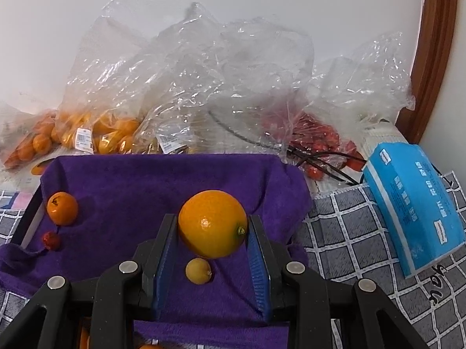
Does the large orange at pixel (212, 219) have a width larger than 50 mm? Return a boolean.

False

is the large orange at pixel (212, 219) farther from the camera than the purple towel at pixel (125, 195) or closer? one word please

Closer

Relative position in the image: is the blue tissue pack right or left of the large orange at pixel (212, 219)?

Right

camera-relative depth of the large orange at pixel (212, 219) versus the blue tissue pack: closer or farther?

Closer

